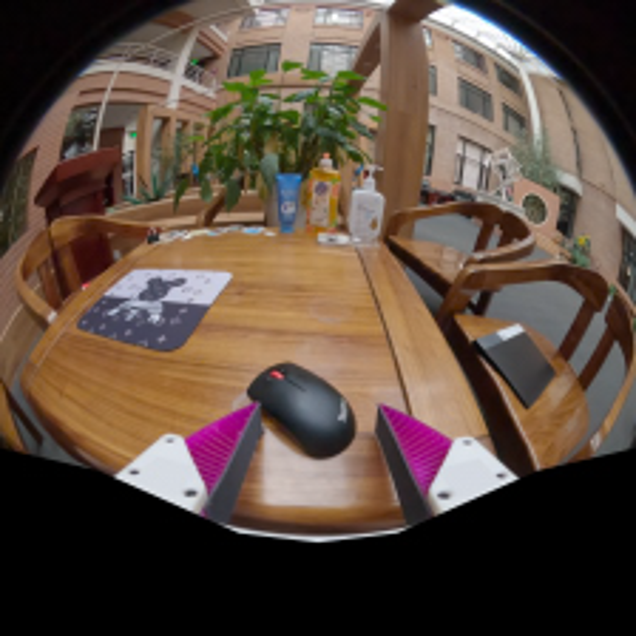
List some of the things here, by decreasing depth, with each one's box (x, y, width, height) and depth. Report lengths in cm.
1. wooden chair: [386, 202, 148, 113]; 98.4 cm
2. white pump bottle: [349, 165, 37, 79]; 58.7 cm
3. blue tube: [275, 173, 26, 60]; 56.7 cm
4. yellow pump bottle: [307, 153, 34, 80]; 54.8 cm
5. black notebook: [474, 324, 80, 85]; 50.8 cm
6. mouse pad: [77, 270, 156, 82]; 31.1 cm
7. black computer mouse: [247, 363, 108, 94]; 17.9 cm

